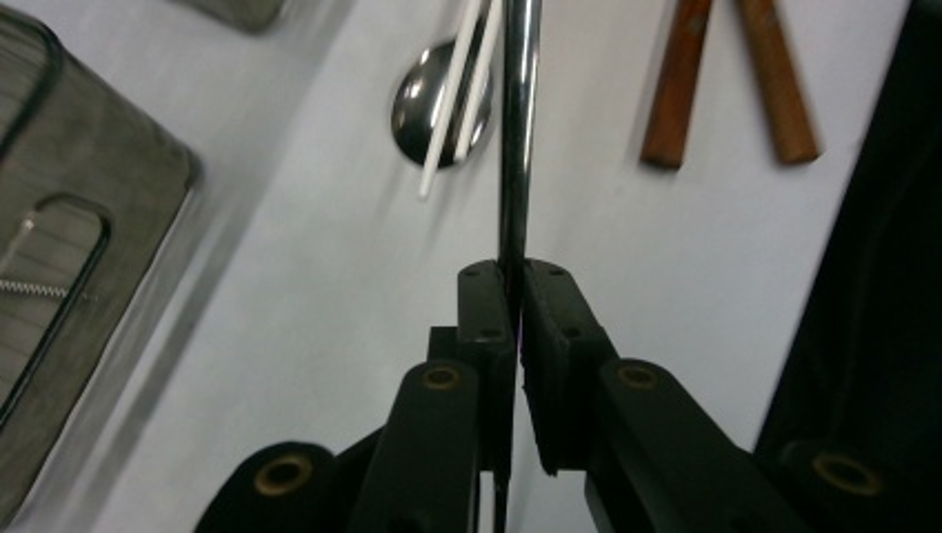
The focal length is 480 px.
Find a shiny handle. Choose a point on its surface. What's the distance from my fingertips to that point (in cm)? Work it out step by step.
Where the fingertips would meet: at (511, 299), depth ≈ 11.4 cm
Shiny handle: at (669, 121), depth ≈ 19.1 cm
Forward = object depth - fingertip depth = 19.1 - 11.4 = 7.7 cm
Right of the fingertips ≈ 7.0 cm
Down from the fingertips ≈ -6.6 cm
Distance = √(forward² + right² + down²) = √(7.7² + 7.0² + (-6.6)²) = 12.3 cm
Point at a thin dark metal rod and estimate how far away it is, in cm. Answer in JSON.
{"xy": [520, 41], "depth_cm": 7.7}
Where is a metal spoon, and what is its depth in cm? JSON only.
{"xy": [421, 94], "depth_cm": 19.3}
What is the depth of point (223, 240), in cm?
18.3
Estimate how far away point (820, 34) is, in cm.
21.1
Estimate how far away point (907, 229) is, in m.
0.250
